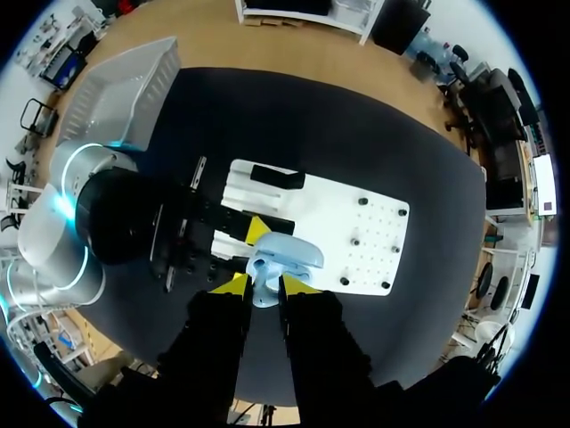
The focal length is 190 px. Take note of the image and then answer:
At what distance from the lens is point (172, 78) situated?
0.269 meters

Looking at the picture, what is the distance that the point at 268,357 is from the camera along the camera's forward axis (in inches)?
9.97

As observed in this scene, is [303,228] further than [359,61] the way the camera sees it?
No

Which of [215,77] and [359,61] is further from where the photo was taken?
[359,61]

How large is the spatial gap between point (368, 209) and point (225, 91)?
30.5 centimetres

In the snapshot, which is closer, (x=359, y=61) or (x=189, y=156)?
(x=189, y=156)

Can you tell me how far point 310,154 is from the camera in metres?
0.268

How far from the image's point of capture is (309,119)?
0.892 feet

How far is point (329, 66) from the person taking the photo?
1.071 m

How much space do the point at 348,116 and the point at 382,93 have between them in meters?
1.272

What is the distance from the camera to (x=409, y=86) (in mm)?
1050

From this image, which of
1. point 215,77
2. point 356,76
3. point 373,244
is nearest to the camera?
point 373,244

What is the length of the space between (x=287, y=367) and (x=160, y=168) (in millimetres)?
415

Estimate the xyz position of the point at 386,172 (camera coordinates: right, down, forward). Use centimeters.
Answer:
(18.6, -5.9, 26.7)

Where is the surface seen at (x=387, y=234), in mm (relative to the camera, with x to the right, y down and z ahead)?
(181, 41, 257)

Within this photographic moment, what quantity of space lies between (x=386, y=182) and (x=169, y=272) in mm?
321

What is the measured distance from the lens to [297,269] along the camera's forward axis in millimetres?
128

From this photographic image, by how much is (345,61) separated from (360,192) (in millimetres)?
1467

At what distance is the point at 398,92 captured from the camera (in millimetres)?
1050

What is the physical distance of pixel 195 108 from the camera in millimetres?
274

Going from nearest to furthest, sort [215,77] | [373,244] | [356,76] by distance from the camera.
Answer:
[373,244]
[215,77]
[356,76]

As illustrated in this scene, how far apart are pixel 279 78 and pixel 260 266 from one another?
310 mm

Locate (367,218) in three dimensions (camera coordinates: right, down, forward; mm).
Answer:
(141, 16, 259)
